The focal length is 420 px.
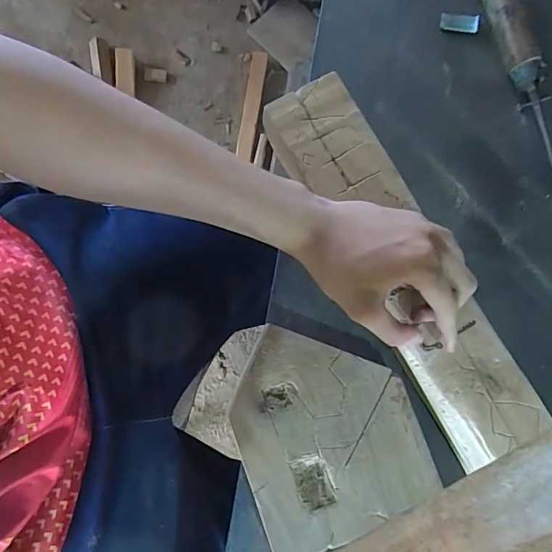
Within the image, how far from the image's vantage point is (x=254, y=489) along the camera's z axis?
323 millimetres

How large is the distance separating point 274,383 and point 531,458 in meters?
0.19

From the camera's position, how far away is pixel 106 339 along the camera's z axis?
396 mm

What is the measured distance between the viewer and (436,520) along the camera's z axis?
193 mm

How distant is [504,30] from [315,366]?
1.176 ft

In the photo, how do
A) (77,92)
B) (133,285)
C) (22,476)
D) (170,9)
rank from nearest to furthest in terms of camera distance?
(77,92) → (22,476) → (133,285) → (170,9)

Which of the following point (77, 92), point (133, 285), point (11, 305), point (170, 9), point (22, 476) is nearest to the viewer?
point (77, 92)

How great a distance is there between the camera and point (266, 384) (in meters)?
0.34

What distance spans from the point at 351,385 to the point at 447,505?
5.96 inches

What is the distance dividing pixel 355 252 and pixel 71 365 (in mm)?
250

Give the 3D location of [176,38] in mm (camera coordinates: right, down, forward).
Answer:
(-277, -653, 1180)

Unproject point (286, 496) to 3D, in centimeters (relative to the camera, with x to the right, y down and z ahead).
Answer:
(0.8, 17.4, 32.5)

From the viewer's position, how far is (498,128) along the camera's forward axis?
421mm

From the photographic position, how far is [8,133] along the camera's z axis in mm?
255

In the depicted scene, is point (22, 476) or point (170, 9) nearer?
point (22, 476)

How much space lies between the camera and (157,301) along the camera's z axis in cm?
43.6

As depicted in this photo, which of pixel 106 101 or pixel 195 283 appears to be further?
pixel 195 283

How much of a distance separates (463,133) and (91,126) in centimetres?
33.4

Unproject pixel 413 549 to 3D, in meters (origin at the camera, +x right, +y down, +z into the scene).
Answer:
(0.062, 0.124, 0.190)

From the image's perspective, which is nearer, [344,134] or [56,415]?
[56,415]

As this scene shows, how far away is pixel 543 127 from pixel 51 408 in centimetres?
50.7

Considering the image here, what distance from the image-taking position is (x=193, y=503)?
423 millimetres

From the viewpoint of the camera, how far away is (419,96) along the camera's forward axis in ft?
1.38
